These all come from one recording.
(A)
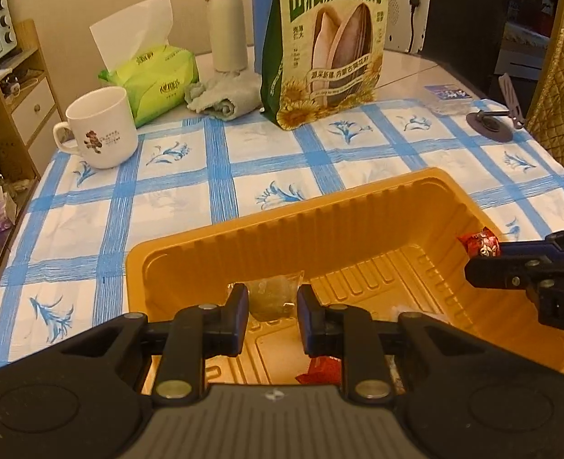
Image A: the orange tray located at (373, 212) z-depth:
272 mm.
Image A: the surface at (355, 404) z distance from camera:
59 mm.
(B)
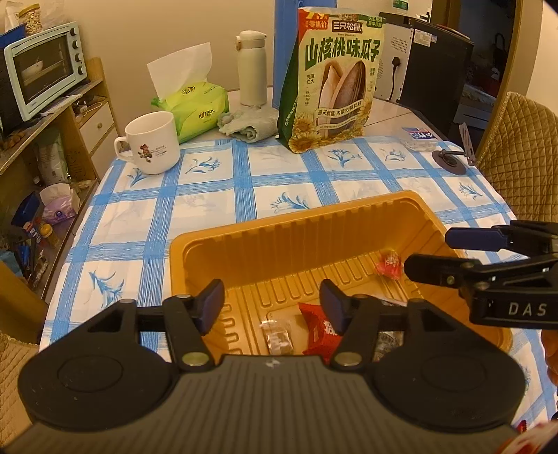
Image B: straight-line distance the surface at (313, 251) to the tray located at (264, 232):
61 mm.
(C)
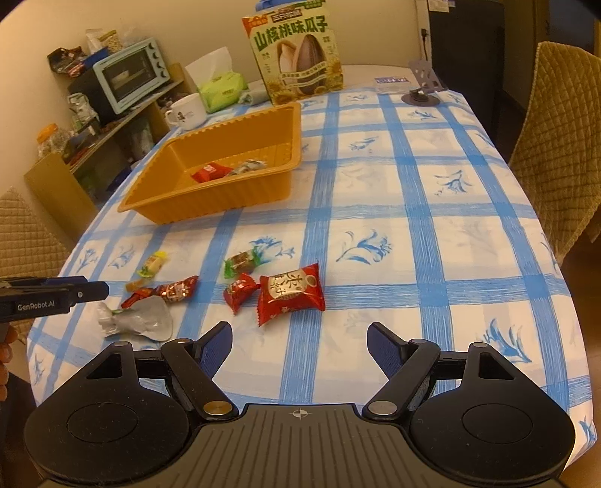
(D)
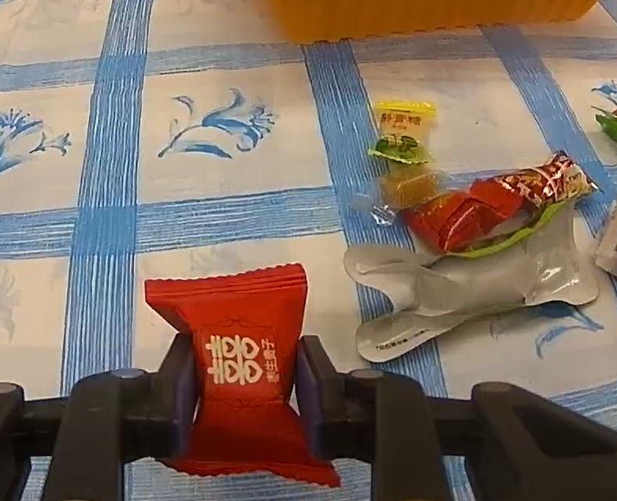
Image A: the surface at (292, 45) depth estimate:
347 mm.
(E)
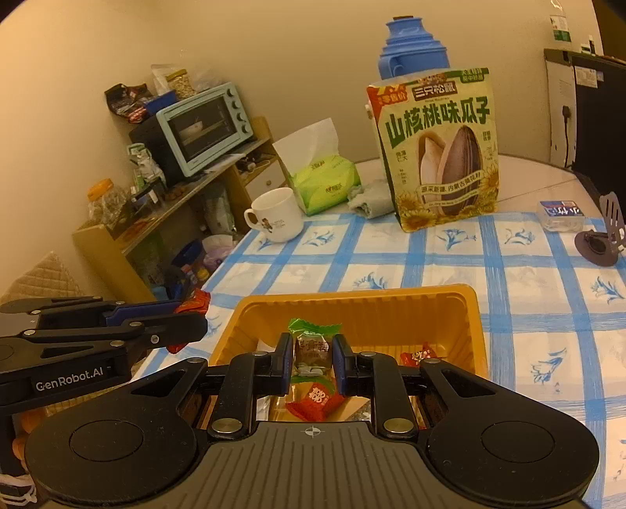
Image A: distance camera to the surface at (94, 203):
351 mm.
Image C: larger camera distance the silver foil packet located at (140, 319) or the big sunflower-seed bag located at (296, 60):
The big sunflower-seed bag.
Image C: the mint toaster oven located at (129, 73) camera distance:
961 mm.
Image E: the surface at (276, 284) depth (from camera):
475 mm.
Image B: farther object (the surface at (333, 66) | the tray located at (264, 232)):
The surface at (333, 66).
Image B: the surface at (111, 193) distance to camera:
370 mm.
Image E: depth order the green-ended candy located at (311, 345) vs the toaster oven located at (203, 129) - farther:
The toaster oven.
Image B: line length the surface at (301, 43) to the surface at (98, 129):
1010 mm.
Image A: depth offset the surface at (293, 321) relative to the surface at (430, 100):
-219 mm.
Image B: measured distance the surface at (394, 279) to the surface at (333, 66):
322 mm.
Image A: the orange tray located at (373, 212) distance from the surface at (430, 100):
326 mm.
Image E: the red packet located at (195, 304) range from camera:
178 mm.
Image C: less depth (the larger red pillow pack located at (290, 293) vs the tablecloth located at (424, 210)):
The larger red pillow pack.
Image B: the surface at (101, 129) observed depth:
924 mm.
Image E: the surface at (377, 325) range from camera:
312 mm.
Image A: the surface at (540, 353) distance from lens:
187 mm.
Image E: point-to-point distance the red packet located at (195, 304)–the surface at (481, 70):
451 mm.
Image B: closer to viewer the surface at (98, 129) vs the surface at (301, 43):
The surface at (301, 43).
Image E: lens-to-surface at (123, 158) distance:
1012 mm.
